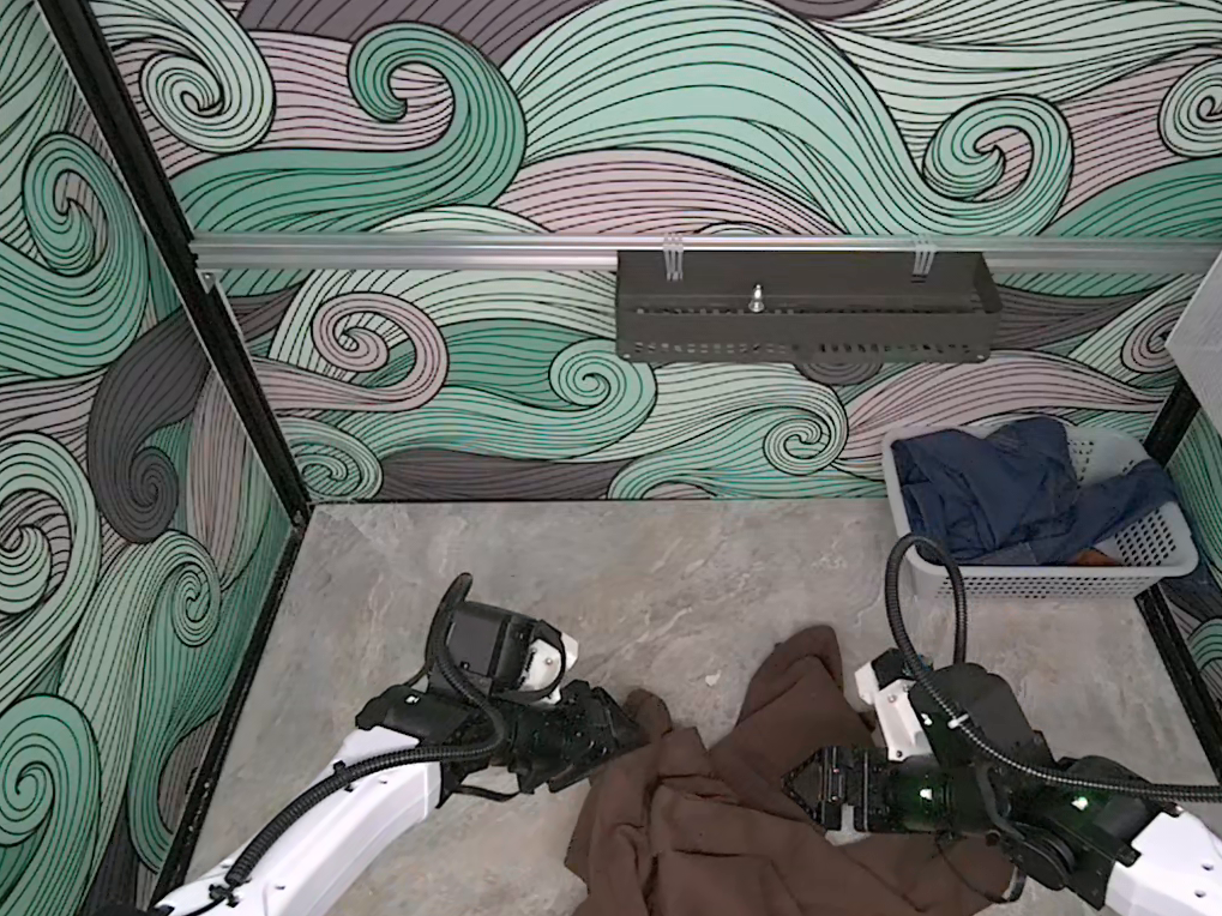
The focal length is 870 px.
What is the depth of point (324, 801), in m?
0.519
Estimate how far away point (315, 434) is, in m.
1.206
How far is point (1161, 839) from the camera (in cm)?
52.1
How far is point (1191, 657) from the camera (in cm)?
114.3
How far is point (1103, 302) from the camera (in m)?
1.059
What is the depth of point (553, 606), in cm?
113.5
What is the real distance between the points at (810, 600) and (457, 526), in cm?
50.1
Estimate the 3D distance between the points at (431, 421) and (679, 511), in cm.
36.4
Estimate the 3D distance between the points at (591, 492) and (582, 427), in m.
0.116
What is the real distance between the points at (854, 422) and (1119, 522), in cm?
37.4
